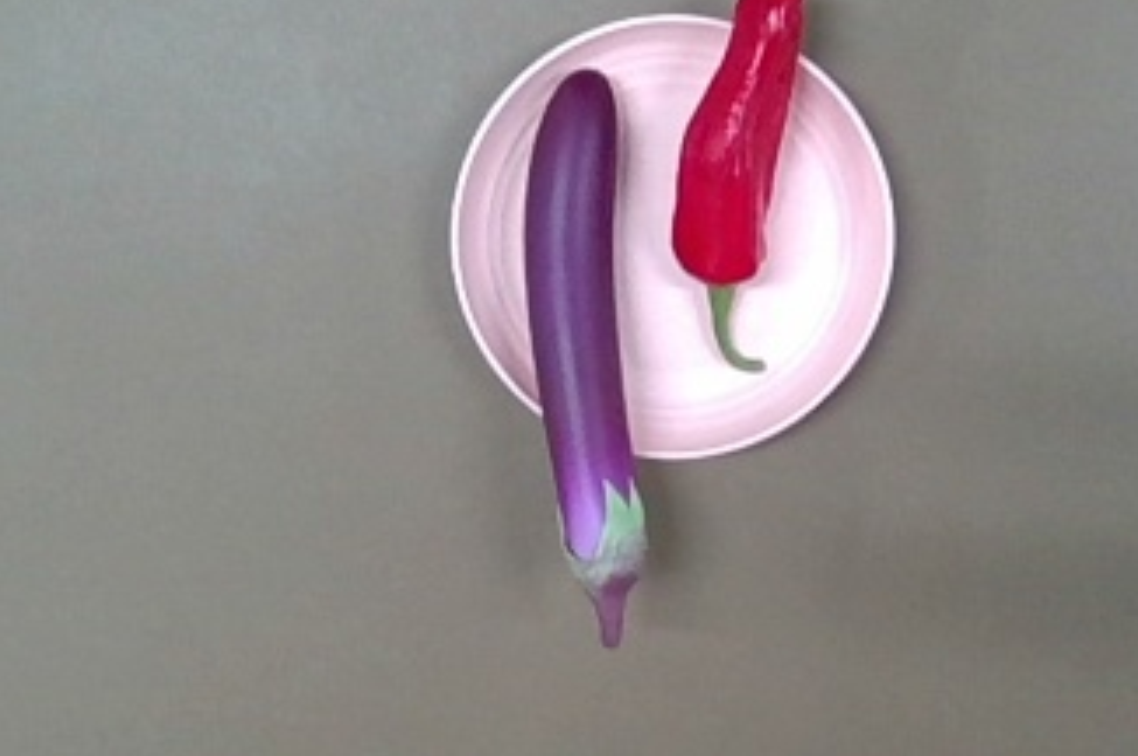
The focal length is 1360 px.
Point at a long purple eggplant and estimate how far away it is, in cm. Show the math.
Pixel: (579, 141)
Opposite edges: (563, 83), (601, 631)
Size in pixels = √((601 - 563)² + (631 - 83)²) = 549 px
Real size ≈ 24.0 cm
Distance from the camera = focal length · real size / size in pixels = 1360 · 24.0 / 549 = 59.5 cm
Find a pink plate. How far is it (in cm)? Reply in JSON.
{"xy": [810, 313], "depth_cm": 62.4}
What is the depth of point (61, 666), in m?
0.682
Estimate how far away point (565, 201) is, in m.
0.582
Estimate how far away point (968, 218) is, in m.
0.625
